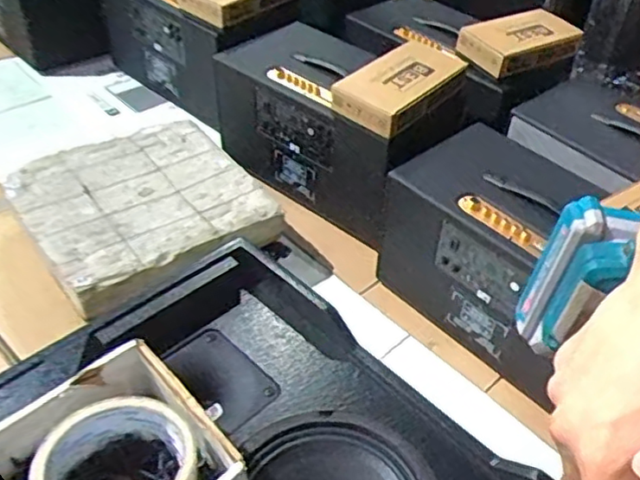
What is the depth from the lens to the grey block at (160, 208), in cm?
121.8
